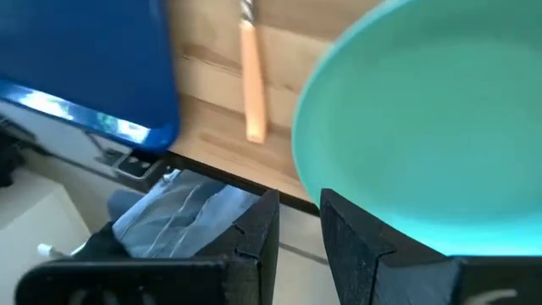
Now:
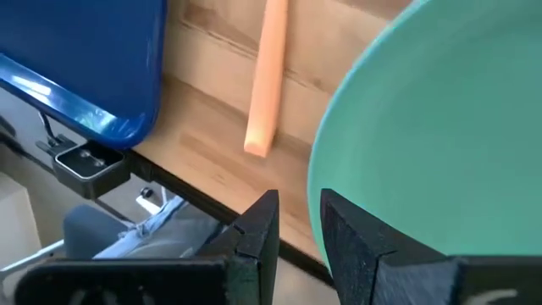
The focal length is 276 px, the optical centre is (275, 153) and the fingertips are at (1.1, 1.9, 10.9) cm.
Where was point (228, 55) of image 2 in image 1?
[222, 76]
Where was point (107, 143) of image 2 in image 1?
[148, 149]
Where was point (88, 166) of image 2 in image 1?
[138, 168]
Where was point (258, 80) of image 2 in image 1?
[247, 92]
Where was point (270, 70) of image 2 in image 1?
[254, 84]
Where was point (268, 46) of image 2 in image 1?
[250, 67]
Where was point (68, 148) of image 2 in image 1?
[119, 158]
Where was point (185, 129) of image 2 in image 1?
[201, 129]
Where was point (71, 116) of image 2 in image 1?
[113, 132]
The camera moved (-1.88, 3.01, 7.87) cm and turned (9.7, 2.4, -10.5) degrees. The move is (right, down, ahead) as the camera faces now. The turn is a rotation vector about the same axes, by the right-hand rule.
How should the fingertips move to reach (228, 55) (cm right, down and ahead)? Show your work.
Match in image 1: (222, 76)
Lens distortion: small
Corrected for the turn = (222, 76) rotated by (-9.7, -2.4, 10.5) degrees = (222, 115)
Disparity in y = 115 - 55 = 60 px
Pixels from centre = 115 - 153 = -38 px
Depth = (focal length * move down - pixels from centre * move ahead) / disparity = (276 * 3.01 - (-38) * 7.87) / 60 = (830.76 - (-299.06)) / 60 = 1129.82 / 60 = 18.8 cm
Right of the camera = (x - centre x) * depth / focal length = (228 - 275) * 18.8 / 276 = -3.2 cm
Down from the camera = (y - centre y) * depth / focal length = (55 - 153) * 18.8 / 276 = -6.7 cm
From the fingertips = (right, down, depth) - fingertips = (-3.2, -6.7, 18.8) - (1.1, 1.9, 10.9) = (-4.3, -8.6, 7.9) cm
Between the fingers? no
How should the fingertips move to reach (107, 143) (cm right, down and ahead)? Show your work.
Match in image 1: (148, 149)
Lens distortion: small
Corrected for the turn = (148, 149) rotated by (-9.7, -2.4, 10.5) degrees = (132, 171)
Disparity in y = 171 - 143 = 28 px
Pixels from centre = 171 - 153 = 18 px
Depth = (focal length * move down - pixels from centre * move ahead) / disparity = (276 * 3.01 - 18 * 7.87) / 28 = (830.76 - 141.66) / 28 = 689.1 / 28 = 24.6 cm
Right of the camera = (x - centre x) * depth / focal length = (107 - 275) * 24.6 / 276 = -15.0 cm
Down from the camera = (y - centre y) * depth / focal length = (143 - 153) * 24.6 / 276 = -0.9 cm
From the fingertips = (right, down, depth) - fingertips = (-15.0, -0.9, 24.6) - (1.1, 1.9, 10.9) = (-16.1, -2.8, 13.7) cm
Between the fingers? no
